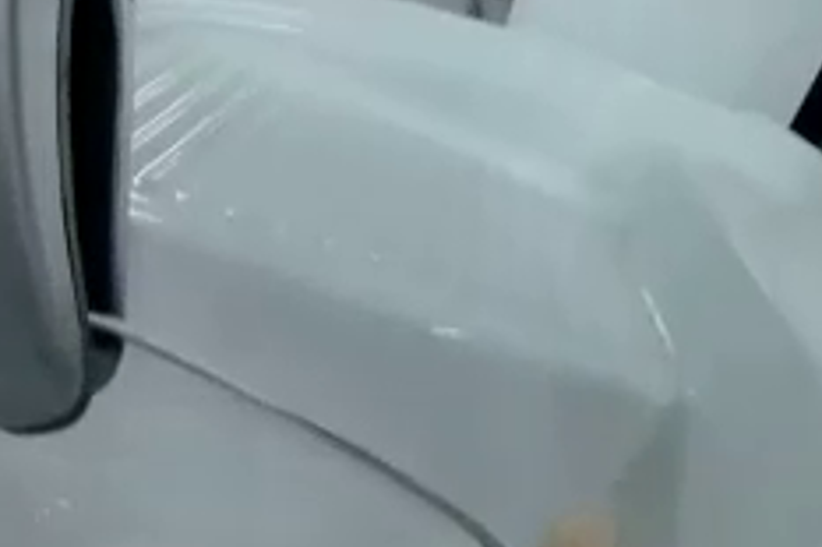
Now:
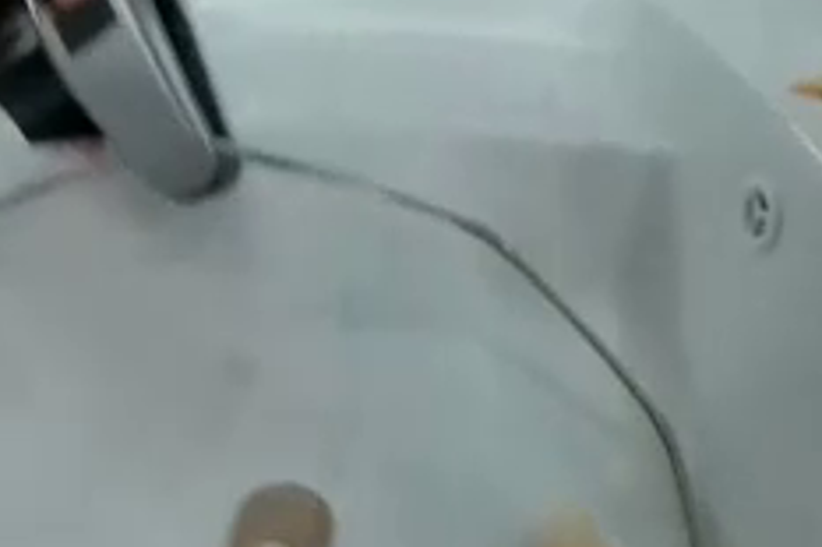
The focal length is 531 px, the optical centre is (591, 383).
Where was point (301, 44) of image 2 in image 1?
[247, 97]
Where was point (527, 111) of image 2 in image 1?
[521, 304]
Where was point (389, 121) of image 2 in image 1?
[335, 277]
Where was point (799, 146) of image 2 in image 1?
out of view
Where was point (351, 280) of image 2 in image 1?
[228, 474]
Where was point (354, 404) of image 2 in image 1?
out of view
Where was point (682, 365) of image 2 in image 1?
out of view
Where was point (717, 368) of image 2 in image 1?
out of view
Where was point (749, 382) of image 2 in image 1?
out of view
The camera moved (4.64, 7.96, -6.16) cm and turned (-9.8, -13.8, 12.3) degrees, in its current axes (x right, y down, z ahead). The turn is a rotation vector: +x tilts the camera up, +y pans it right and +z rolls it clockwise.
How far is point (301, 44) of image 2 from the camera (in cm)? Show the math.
In image 1: (247, 97)
Lens distortion: too large to triangulate
Estimated depth: about 29.6 cm
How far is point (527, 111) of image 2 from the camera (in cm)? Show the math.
In image 1: (521, 304)
Lens distortion: too large to triangulate
Estimated depth: about 26.6 cm
